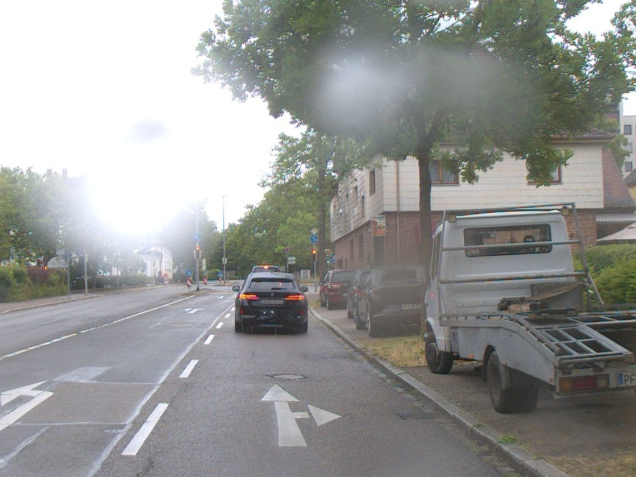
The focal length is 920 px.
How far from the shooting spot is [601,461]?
694cm

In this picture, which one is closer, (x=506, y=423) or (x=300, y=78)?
(x=506, y=423)

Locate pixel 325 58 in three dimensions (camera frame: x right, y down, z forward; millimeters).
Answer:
(147, -3323, 17943)

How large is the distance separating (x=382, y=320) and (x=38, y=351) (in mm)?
7573

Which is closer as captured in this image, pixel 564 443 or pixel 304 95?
pixel 564 443

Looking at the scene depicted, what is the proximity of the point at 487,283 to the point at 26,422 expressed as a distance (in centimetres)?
631

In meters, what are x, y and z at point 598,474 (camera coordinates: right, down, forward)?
(2.05, 1.65, 6.76)

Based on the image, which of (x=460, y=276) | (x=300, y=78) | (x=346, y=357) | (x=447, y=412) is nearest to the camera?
(x=447, y=412)

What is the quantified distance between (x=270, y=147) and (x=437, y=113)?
2667cm

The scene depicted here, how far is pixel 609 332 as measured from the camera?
825 cm

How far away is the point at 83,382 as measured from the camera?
1232cm

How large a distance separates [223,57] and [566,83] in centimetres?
615

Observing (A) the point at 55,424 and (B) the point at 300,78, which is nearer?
(A) the point at 55,424

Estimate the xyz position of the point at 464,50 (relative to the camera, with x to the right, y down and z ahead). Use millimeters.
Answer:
(2321, -2833, 14767)

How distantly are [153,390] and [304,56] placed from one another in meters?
7.05

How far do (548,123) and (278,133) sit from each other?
2394 centimetres

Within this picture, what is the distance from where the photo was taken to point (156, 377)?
1311cm

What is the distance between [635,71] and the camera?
52.4ft

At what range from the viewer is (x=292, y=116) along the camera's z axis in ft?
63.8

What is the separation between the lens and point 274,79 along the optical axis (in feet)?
57.8

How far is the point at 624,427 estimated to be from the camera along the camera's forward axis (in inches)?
323

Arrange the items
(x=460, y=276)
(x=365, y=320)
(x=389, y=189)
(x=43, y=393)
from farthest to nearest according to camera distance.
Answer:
(x=389, y=189) → (x=365, y=320) → (x=460, y=276) → (x=43, y=393)

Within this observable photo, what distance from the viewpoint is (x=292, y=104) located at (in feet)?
56.3
